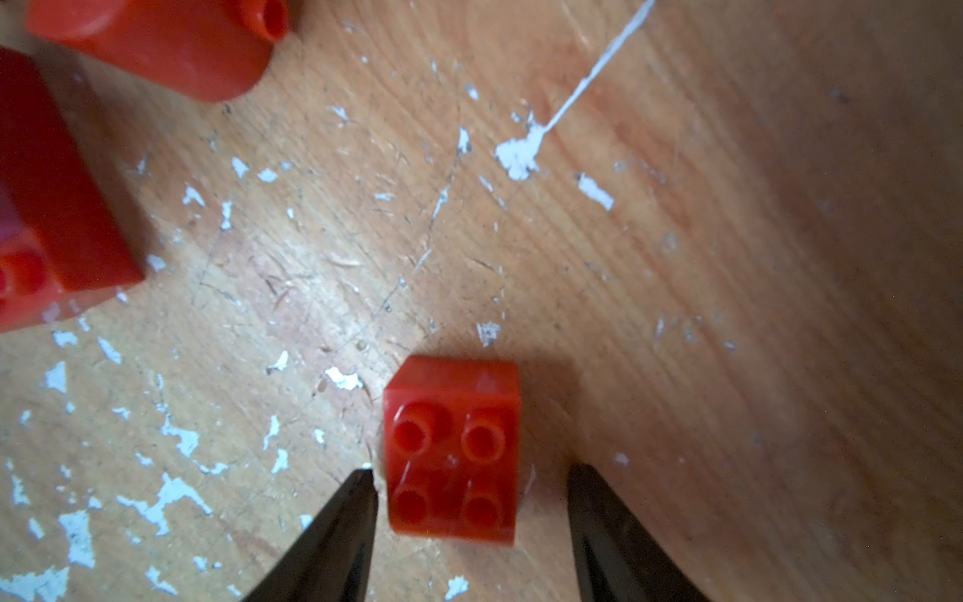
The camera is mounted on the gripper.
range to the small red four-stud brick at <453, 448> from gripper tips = 0.026 meters
